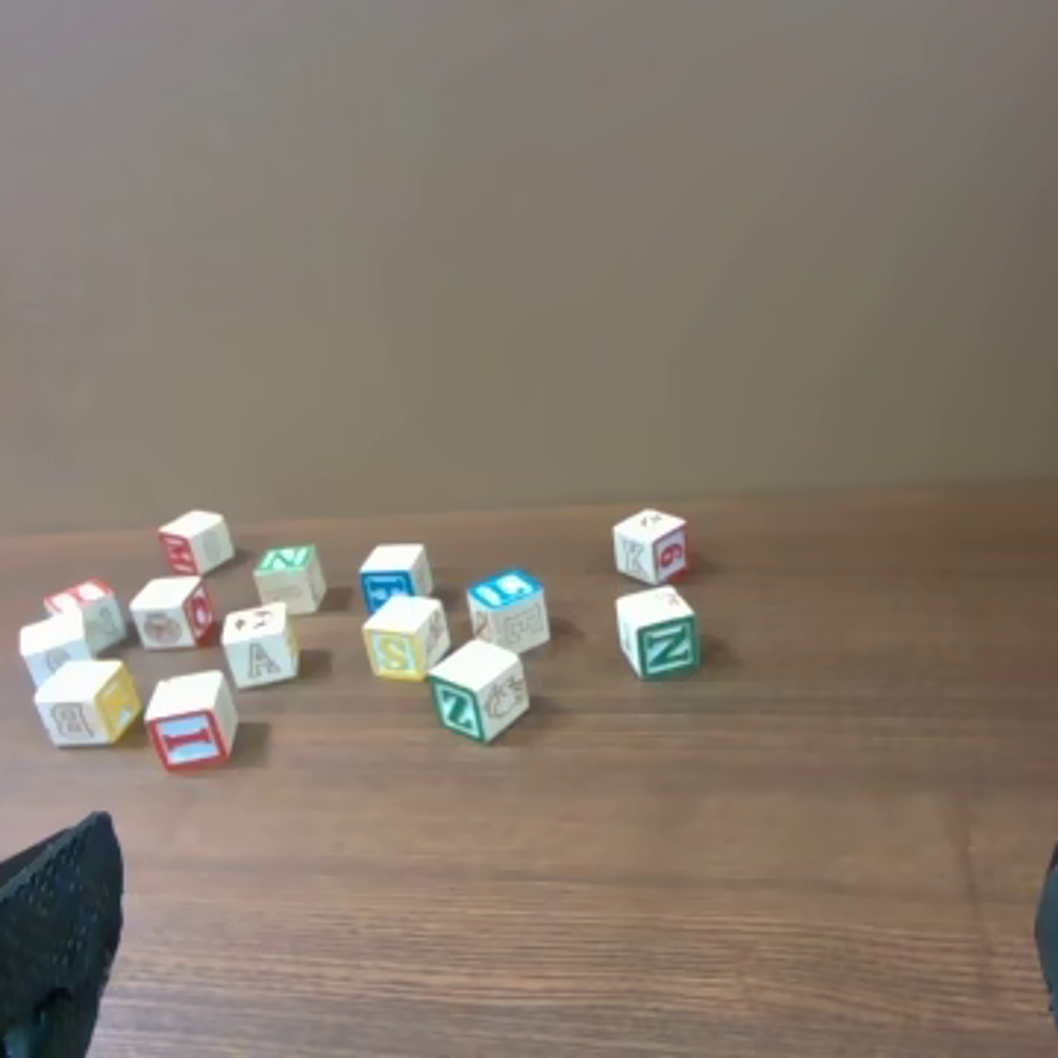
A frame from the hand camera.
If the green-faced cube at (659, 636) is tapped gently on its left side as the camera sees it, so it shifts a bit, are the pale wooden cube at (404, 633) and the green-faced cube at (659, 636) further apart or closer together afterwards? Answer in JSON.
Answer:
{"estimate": "further apart"}
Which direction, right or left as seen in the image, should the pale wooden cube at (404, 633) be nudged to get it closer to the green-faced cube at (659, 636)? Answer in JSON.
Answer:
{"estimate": "right"}
